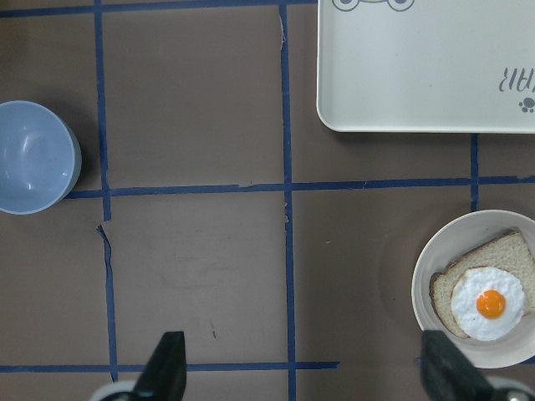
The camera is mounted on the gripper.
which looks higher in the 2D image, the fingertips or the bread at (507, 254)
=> The bread at (507, 254)
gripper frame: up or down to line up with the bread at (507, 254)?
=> Down
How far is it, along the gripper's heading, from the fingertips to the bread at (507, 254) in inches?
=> 12.5 inches
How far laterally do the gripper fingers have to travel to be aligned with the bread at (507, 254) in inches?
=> Right by 11.2 inches
